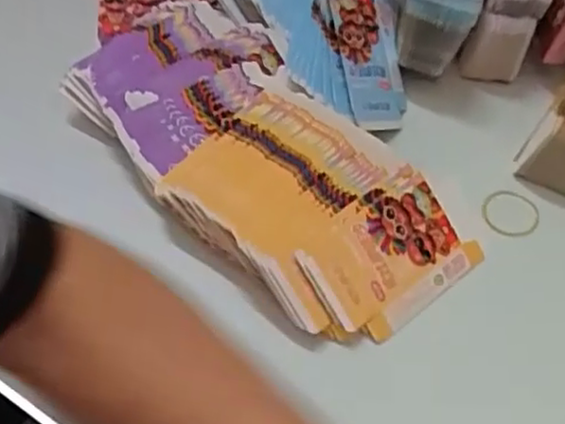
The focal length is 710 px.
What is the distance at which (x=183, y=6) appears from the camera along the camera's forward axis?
61.4 centimetres

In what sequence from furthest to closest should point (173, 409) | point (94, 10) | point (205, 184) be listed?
point (94, 10) → point (205, 184) → point (173, 409)

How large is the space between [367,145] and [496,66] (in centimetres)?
17.9

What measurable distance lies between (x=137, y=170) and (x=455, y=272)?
0.251 m

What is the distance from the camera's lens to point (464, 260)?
53.3 centimetres

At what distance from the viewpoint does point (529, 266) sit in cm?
53.8

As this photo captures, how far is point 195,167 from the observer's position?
524 mm

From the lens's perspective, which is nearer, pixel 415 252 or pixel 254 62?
pixel 415 252

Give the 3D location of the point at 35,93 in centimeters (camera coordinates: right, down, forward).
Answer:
(-24.1, -11.6, 68.1)

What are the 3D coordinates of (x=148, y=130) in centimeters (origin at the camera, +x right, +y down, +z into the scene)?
(-10.4, -6.3, 54.1)

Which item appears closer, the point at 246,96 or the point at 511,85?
the point at 246,96

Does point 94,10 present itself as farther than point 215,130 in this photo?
Yes

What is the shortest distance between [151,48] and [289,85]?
0.117 metres

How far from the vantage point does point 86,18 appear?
2.077 ft

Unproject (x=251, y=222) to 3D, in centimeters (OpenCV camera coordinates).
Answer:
(-2.2, 0.8, 49.1)

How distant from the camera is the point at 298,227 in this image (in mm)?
488

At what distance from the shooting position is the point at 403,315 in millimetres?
503

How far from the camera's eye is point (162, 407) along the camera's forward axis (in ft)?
0.992

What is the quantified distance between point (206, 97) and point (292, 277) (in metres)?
0.170

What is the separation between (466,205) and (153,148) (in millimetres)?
247

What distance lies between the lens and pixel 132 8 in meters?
0.625

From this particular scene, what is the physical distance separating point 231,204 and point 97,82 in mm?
151

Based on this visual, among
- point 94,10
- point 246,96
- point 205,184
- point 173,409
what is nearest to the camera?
point 173,409
